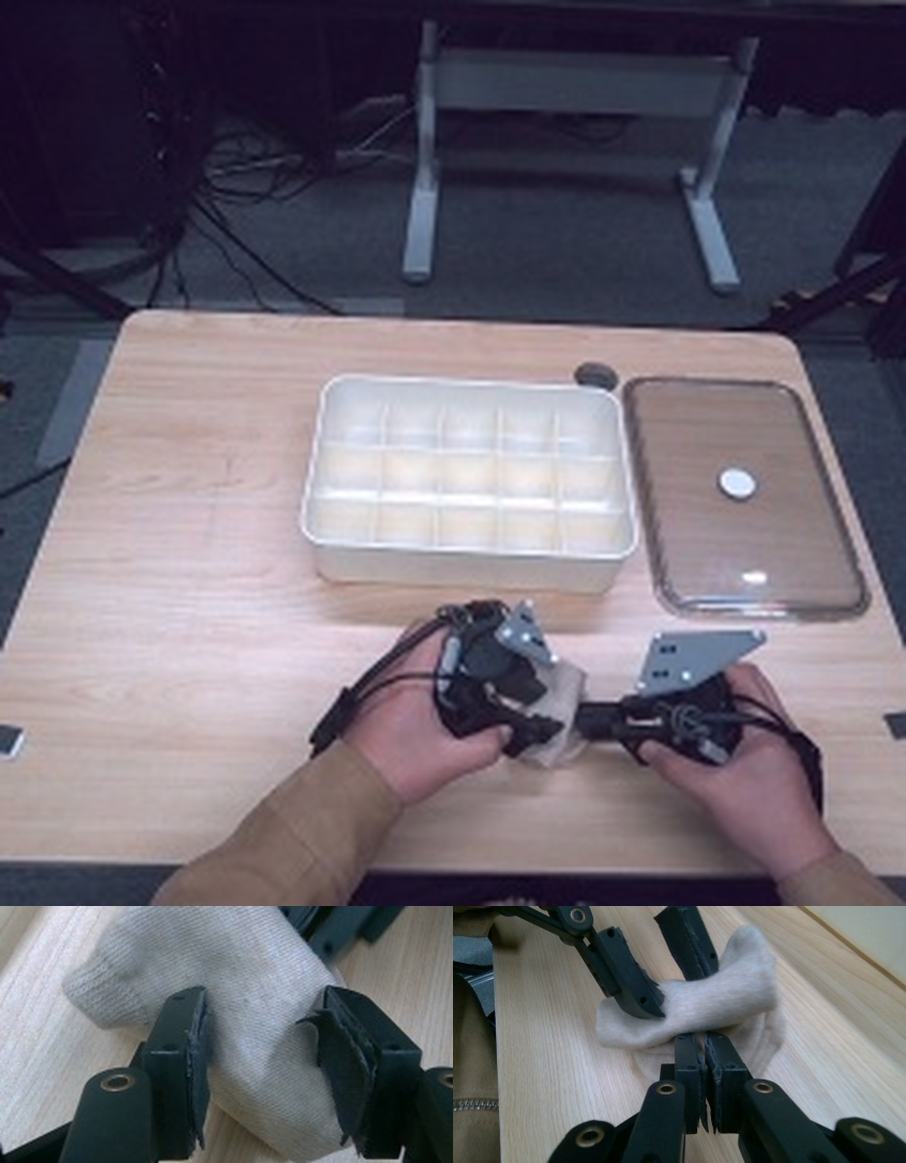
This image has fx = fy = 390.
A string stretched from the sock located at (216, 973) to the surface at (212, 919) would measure 1.3 centimeters.
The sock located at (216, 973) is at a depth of 9.4 centimeters.
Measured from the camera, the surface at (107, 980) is 9.7 centimeters away.
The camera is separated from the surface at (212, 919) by 8.9 centimeters.
